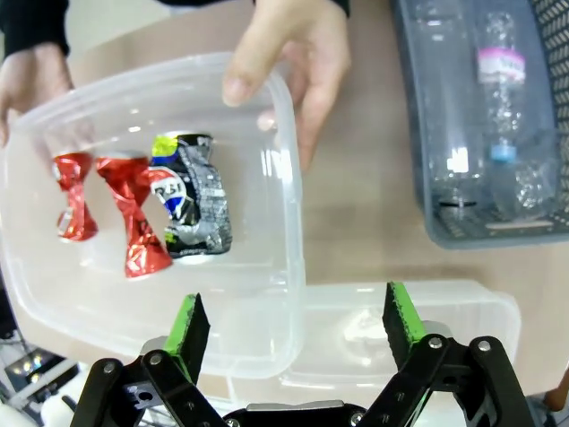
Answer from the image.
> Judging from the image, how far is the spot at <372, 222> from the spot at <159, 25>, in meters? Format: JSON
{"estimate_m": 0.399}
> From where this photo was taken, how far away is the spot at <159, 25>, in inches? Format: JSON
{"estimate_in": 15.4}
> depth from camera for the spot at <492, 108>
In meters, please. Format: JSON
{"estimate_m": 0.316}
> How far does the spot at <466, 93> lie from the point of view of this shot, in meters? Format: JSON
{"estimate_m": 0.322}
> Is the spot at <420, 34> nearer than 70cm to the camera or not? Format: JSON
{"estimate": true}
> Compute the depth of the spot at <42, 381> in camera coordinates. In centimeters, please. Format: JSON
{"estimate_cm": 137.0}
